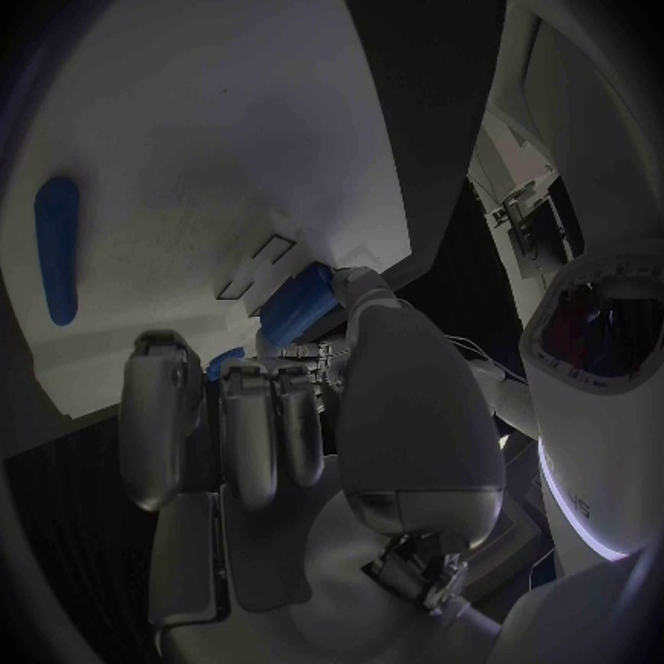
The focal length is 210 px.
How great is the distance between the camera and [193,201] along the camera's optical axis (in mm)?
65

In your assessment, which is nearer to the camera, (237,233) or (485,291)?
(237,233)

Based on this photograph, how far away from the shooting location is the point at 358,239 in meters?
0.176

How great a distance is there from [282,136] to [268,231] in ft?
0.128

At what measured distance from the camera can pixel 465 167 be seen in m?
0.142

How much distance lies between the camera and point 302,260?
0.124m

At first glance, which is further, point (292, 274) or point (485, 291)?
point (485, 291)

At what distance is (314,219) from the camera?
0.122 m

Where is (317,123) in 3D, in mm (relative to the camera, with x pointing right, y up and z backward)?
(-5, 64, -64)

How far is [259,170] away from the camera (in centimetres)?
7.1

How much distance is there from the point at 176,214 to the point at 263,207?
41 millimetres

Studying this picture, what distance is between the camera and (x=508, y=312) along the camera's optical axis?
37.97 inches

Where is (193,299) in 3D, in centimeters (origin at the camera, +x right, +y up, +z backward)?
(-9.8, 1.9, -12.6)

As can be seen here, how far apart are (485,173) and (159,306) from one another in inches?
58.81

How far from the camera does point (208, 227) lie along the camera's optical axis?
0.082 metres

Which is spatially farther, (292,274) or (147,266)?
(292,274)

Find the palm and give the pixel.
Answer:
(268,546)

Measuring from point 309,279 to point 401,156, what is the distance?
8.3 centimetres
